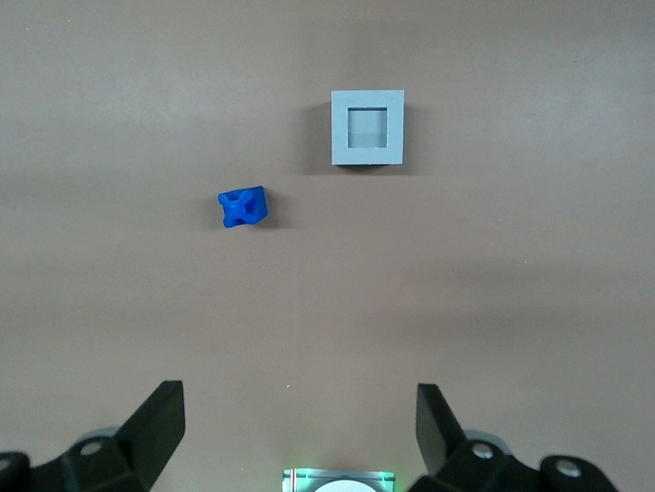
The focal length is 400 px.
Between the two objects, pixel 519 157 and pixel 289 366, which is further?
pixel 289 366

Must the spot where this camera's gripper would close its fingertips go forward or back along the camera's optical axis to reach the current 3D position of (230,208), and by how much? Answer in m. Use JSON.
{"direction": "forward", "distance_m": 0.355}

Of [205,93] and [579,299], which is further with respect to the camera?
[579,299]

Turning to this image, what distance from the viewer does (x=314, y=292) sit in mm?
624

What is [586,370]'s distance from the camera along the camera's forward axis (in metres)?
0.645

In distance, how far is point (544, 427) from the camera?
2.192ft

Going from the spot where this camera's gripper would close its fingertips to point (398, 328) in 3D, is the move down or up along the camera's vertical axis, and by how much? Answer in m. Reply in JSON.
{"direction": "down", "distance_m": 0.078}

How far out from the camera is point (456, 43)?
547 mm

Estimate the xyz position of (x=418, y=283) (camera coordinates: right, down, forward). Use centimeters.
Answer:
(13.4, 5.8, 61.9)

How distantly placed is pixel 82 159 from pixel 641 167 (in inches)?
32.75

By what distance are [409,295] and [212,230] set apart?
32.4 cm

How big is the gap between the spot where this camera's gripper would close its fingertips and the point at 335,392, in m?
0.539

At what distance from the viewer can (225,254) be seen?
0.613m

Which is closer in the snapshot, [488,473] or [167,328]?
[488,473]

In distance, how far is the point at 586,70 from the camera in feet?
1.810

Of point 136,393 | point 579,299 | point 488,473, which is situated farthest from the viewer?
point 136,393

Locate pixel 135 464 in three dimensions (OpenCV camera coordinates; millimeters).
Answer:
(-53, 59, 106)

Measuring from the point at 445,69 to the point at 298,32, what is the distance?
0.213 m

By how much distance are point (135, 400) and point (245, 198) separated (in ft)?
1.390

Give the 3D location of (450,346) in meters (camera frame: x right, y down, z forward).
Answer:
(0.193, 0.163, 0.640)

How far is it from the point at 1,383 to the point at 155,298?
316 mm

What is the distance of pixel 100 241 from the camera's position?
0.611 metres

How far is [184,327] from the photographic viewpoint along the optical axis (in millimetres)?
639

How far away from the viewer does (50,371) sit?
2.157ft

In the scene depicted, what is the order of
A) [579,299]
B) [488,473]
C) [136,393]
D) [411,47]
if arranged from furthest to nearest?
[136,393], [579,299], [411,47], [488,473]

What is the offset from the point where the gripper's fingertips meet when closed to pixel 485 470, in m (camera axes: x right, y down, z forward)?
(0.045, -0.002, -0.065)

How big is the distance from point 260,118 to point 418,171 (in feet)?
0.798
